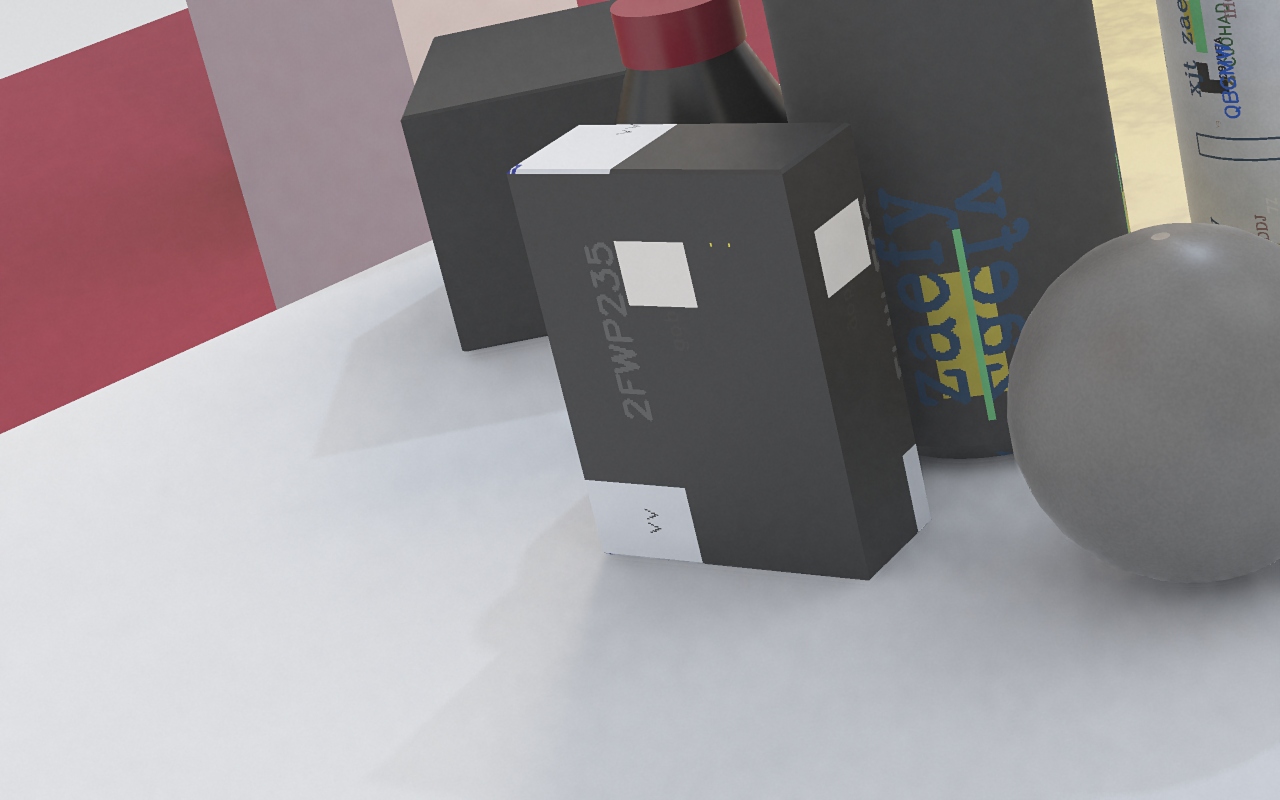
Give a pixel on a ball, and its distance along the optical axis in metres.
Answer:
(1157, 402), 0.526 metres

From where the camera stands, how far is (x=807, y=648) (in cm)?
57.8

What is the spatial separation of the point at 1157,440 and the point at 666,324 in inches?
4.66

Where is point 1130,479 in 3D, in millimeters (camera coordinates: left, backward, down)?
(-93, -532, 15)

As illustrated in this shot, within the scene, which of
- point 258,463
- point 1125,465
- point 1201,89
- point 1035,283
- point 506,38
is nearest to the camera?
point 1125,465

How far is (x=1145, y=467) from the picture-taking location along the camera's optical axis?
529mm

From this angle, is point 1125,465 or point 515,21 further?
point 515,21

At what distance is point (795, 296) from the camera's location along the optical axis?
0.575 metres

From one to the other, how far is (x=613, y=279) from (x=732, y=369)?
0.033 metres

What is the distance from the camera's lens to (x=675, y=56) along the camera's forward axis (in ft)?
2.121

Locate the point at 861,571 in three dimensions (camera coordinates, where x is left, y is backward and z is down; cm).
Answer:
(-4.7, -59.8, 3.6)

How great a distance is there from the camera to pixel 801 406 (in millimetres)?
587

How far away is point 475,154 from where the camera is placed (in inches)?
29.72

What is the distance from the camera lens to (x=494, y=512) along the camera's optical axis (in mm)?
676

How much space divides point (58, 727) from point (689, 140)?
0.625 feet

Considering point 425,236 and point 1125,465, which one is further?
point 425,236

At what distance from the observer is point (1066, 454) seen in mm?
539
